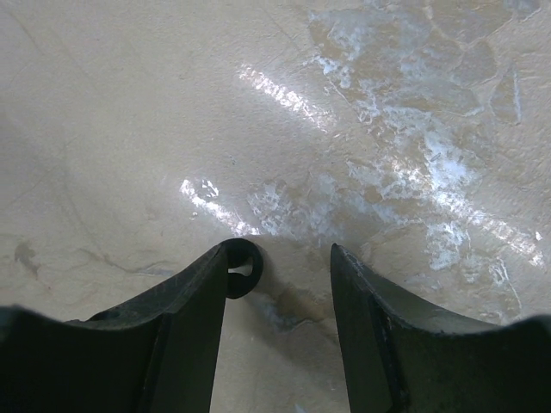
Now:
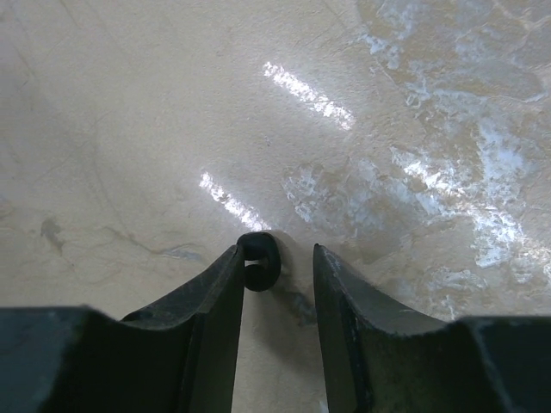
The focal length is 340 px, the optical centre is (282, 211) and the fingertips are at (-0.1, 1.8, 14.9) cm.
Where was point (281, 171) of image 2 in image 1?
[246, 188]
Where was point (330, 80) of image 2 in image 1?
[287, 100]
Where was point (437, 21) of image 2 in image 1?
[383, 42]
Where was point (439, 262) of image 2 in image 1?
[397, 267]
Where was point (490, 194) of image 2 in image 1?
[439, 202]
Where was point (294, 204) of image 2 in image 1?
[260, 219]
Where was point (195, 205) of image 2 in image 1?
[167, 223]
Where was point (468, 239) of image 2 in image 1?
[422, 245]
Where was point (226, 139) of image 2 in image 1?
[193, 159]
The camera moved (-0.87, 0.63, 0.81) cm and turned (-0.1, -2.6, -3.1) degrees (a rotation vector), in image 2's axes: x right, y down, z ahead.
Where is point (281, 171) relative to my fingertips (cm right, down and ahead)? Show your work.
Same point in image 1: (246, 188)
Lens distortion: small
With the camera's turn undone = (246, 188) rotated by (0.1, 2.6, 3.1) degrees = (263, 186)
Disparity in x = 263 - 281 = -18 px
Pixels from centre = 263 - 282 = -19 px
Depth = (focal length · move right - pixels from centre · move ahead) / disparity = (340 · (-0.87) - (-19) · 0.81) / (-18) = (-295.8 - (-15.39)) / (-18) = -280.41 / (-18) = 15.6 cm
Right of the camera = (x - centre x) · depth / focal length = (281 - 282) · 15.6 / 340 = 0.0 cm
Down from the camera = (y - centre y) · depth / focal length = (171 - 211) · 15.6 / 340 = -1.8 cm
From the fingertips = (right, down, depth) - fingertips = (0.0, -1.8, 15.6) - (-0.1, 1.8, 14.9) = (0.1, -3.6, 0.7) cm
Between the fingers? no
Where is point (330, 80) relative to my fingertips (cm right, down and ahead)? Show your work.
Same point in image 1: (287, 100)
Lens distortion: small
With the camera's turn undone = (287, 100) rotated by (0.1, 2.6, 3.1) degrees = (308, 100)
Disparity in x = 308 - 330 = -22 px
Pixels from centre = 308 - 282 = 26 px
Depth = (focal length · move right - pixels from centre · move ahead) / disparity = (340 · (-0.87) - 26 · 0.81) / (-22) = (-295.8 - 21.06) / (-22) = -316.86 / (-22) = 14.4 cm
Right of the camera = (x - centre x) · depth / focal length = (330 - 282) · 14.4 / 340 = 2.0 cm
Down from the camera = (y - centre y) · depth / focal length = (80 - 211) · 14.4 / 340 = -5.5 cm
From the fingertips = (right, down, depth) - fingertips = (2.0, -5.5, 14.4) - (-0.1, 1.8, 14.9) = (2.1, -7.3, -0.5) cm
Between the fingers? no
